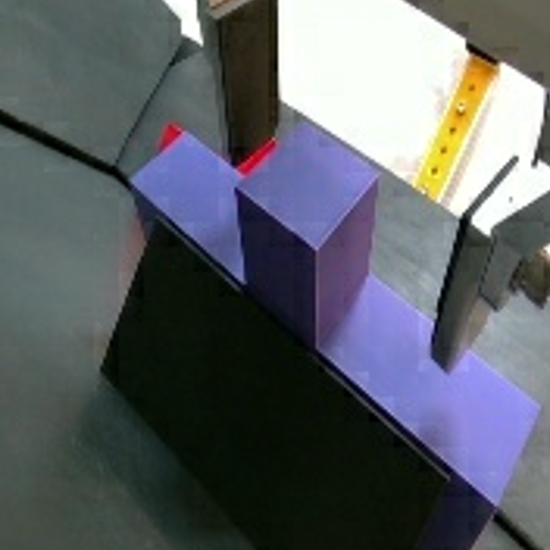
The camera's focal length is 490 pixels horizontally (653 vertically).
Operator: From the camera's viewpoint, is the surface at column 529, row 207 closer in than the surface at column 245, row 170? Yes or no?
Robot: yes
Operator: The surface at column 248, row 4 is how far from the camera? In metres, please.
Robot: 0.141 metres
Operator: depth of the surface at column 154, row 14 relative to the surface at column 323, row 295, how much more
In metres, please.
Robot: 0.462 metres
Operator: How far back from the lens is the surface at column 535, row 498? In metres, please.
Robot: 0.325 metres
Operator: How much distance separates the camera from the surface at column 248, row 295? In metres, please.
Robot: 0.163 metres
